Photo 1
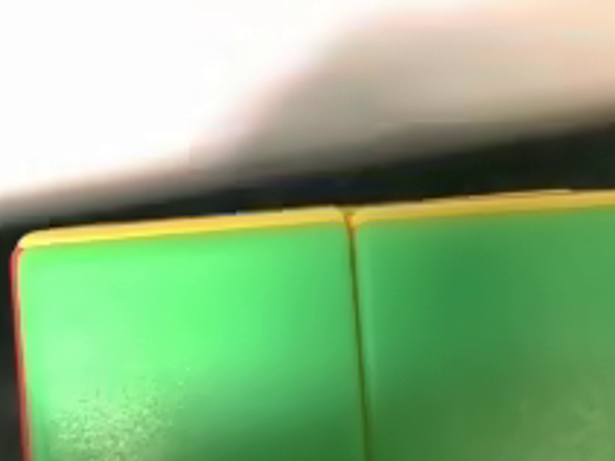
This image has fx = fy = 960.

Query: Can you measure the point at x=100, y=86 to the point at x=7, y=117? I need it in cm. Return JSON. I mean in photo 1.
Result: {"estimate_cm": 1.5}
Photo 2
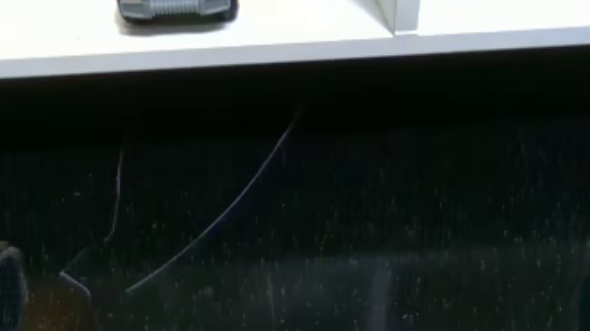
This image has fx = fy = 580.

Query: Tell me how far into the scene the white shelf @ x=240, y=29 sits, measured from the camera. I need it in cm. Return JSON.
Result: {"estimate_cm": 30.5}
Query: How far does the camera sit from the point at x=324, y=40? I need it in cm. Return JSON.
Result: {"estimate_cm": 29.6}
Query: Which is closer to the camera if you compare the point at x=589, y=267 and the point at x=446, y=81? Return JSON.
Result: {"estimate": "point at x=589, y=267"}
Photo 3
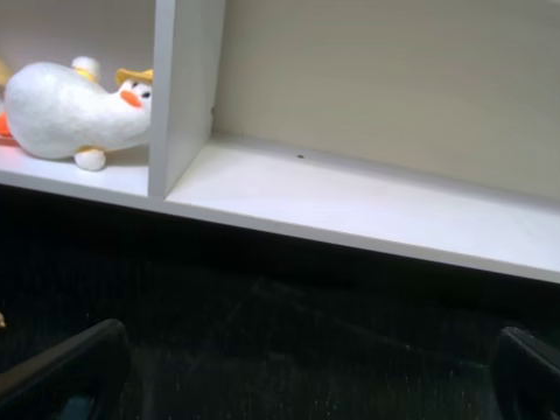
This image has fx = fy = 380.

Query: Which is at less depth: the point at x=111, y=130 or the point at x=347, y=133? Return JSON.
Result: {"estimate": "point at x=111, y=130"}
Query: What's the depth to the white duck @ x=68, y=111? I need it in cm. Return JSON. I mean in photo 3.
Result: {"estimate_cm": 30.4}
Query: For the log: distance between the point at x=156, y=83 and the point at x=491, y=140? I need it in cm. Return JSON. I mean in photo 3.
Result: {"estimate_cm": 38.9}
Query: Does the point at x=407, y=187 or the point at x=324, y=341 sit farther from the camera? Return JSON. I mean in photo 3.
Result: {"estimate": "point at x=407, y=187"}
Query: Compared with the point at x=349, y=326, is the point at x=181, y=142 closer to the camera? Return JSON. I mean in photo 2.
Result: {"estimate": false}
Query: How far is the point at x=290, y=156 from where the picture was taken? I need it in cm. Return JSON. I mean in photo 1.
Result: {"estimate_cm": 14.8}
